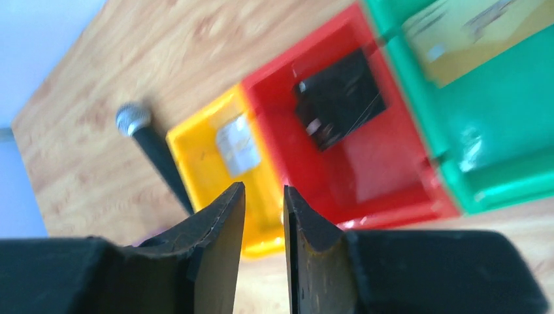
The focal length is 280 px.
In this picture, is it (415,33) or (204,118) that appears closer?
(415,33)

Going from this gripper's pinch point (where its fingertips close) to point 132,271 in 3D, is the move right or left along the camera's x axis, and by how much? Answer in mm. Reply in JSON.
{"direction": "left", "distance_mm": 17}

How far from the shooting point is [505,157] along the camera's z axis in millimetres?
227

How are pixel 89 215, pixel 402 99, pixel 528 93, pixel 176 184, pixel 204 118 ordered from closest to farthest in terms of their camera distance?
pixel 402 99, pixel 528 93, pixel 204 118, pixel 176 184, pixel 89 215

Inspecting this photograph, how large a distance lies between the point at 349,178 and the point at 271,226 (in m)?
0.12

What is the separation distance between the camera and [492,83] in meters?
0.22

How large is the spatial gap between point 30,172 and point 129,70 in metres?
0.54

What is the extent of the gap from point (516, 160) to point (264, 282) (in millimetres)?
314

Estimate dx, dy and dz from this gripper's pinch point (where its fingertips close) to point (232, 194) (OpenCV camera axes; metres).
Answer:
(-0.013, 0.000, -0.021)

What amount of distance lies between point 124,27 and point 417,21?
0.43 m

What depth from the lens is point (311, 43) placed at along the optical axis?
216 mm

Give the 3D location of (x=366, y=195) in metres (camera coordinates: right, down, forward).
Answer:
(0.096, 0.042, 0.289)

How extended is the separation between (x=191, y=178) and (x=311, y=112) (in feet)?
0.50

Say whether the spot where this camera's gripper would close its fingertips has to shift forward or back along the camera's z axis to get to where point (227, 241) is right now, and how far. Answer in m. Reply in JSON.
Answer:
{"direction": "back", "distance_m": 0.042}

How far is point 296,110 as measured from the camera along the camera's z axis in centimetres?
29.0

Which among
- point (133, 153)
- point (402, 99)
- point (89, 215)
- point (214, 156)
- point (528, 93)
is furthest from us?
point (89, 215)

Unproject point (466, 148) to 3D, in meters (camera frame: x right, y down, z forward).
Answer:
(0.165, -0.006, 0.240)

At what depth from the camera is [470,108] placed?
232 millimetres

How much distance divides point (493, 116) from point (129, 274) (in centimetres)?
27.6

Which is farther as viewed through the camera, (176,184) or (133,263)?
(176,184)

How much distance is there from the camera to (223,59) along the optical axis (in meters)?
0.36

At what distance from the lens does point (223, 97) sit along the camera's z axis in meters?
0.27

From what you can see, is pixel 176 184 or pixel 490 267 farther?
pixel 176 184

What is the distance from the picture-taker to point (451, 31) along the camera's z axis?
0.21 m

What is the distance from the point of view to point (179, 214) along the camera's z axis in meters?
0.45

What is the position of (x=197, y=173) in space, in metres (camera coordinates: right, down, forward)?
(-0.089, 0.021, 0.325)

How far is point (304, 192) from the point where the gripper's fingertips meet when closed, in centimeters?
11.9
